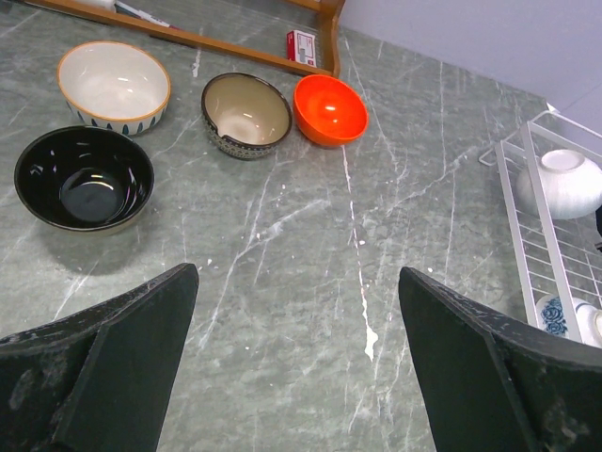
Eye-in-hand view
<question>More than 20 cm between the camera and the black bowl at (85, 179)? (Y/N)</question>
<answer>Y.</answer>
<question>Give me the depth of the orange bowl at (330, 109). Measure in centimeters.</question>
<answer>54.3 cm.</answer>
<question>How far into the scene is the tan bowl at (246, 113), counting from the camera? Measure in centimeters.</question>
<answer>48.7 cm.</answer>
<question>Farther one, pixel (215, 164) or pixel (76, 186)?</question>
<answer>Pixel (215, 164).</answer>
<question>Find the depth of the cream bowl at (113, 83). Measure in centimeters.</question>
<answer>43.2 cm.</answer>
